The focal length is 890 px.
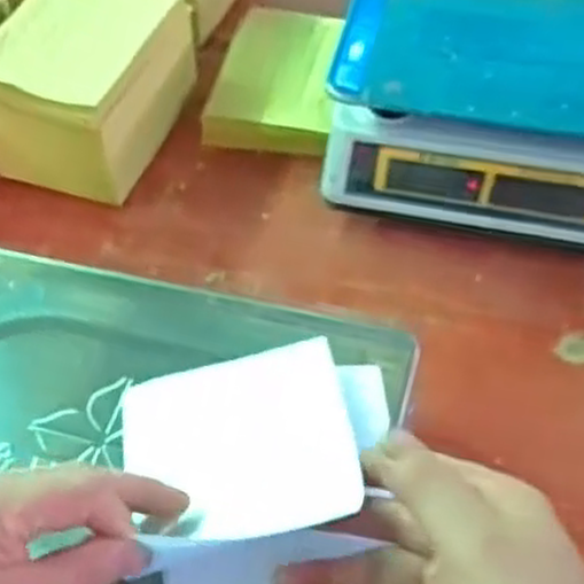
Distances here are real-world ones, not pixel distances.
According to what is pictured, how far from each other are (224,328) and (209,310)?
1.4 cm

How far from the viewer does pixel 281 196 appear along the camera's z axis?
723 millimetres

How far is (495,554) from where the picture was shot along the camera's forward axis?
0.301 m

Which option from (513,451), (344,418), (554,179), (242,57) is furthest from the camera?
(242,57)

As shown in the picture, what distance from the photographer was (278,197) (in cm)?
72.3

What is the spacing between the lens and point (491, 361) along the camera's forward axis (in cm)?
62.3

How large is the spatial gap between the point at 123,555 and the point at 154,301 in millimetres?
210

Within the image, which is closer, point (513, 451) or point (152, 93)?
point (513, 451)

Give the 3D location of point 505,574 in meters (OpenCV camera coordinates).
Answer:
(0.071, 0.094, 0.298)

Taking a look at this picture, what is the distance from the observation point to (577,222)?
65.6 cm

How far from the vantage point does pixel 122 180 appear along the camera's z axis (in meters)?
0.702

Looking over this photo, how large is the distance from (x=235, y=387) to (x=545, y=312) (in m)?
0.284

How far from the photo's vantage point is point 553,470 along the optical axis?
1.844 ft

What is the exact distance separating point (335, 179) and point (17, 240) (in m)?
0.253

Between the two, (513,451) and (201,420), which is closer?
(201,420)

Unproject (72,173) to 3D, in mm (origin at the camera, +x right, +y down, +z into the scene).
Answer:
(-170, -91, 685)

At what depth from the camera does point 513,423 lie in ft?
1.933

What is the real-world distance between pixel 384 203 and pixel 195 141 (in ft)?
0.609

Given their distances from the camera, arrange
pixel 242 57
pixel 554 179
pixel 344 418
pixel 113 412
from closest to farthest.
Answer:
pixel 344 418 → pixel 113 412 → pixel 554 179 → pixel 242 57

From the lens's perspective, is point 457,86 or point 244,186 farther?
point 244,186

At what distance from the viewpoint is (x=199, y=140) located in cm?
76.7

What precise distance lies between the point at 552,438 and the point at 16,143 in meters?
0.448

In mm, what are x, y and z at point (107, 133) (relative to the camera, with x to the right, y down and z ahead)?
(-138, -118, 666)
